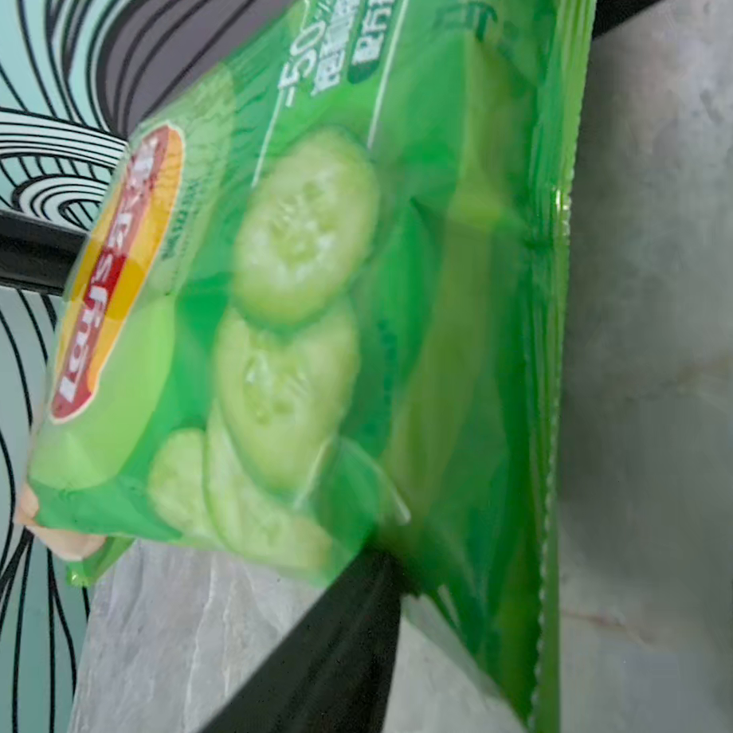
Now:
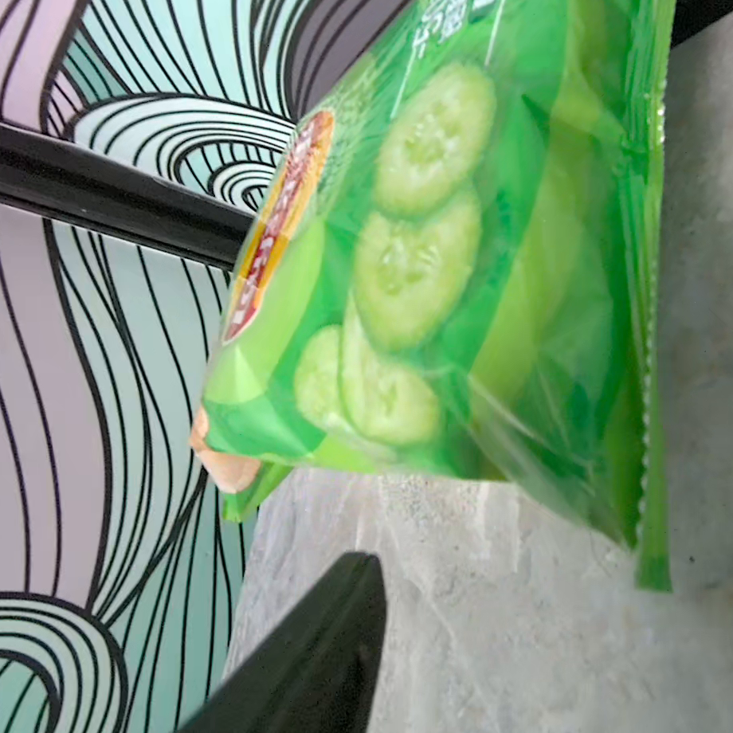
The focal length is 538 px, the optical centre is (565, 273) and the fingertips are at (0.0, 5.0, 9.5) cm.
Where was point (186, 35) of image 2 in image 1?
out of view
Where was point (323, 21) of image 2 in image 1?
[138, 33]
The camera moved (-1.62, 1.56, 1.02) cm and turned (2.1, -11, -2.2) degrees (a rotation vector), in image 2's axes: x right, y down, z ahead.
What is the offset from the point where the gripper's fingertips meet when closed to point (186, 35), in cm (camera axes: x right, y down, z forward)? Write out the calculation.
Same point in image 1: out of view, so can't triangulate
Depth ≈ 23.6 cm
Right of the camera ≈ -16.7 cm
Down from the camera ≈ -9.8 cm
From the fingertips = (right, down, depth) - fingertips = (-16.7, -9.8, 23.6) - (0.0, 5.0, 9.5) = (-16.7, -14.8, 14.1) cm
Would the fingertips close on that exact spot? no
